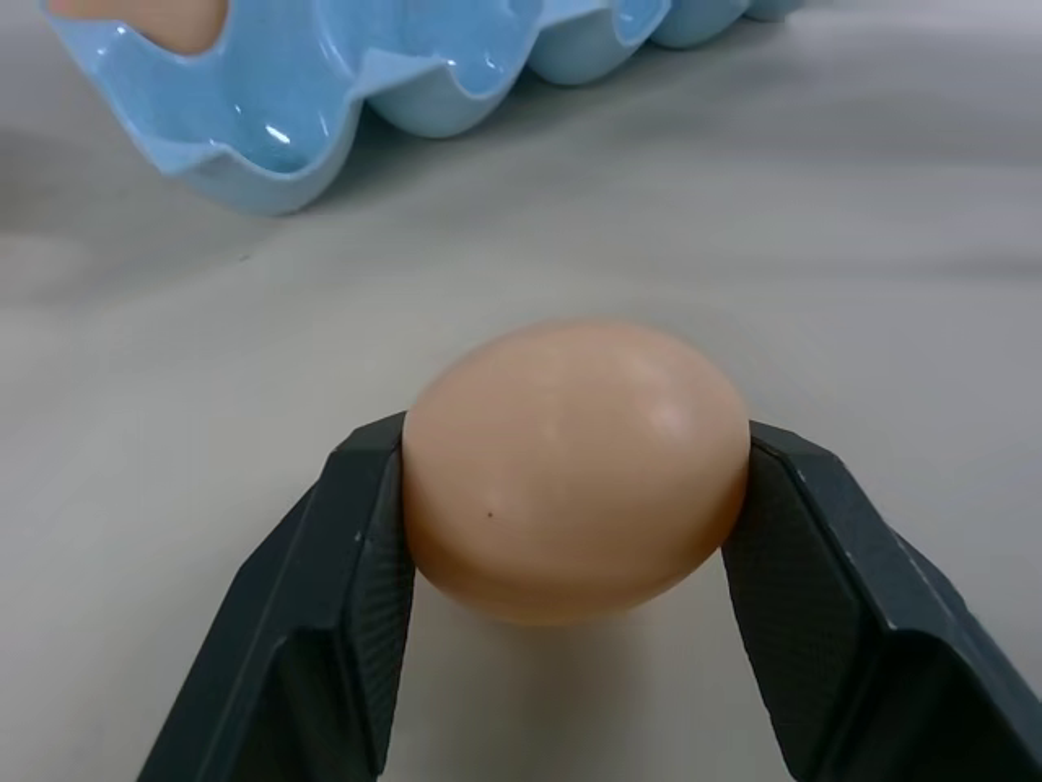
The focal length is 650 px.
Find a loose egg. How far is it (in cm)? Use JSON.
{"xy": [575, 466], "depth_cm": 7.4}
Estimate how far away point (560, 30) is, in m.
0.175
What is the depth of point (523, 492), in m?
0.074
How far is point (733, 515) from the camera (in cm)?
8.3
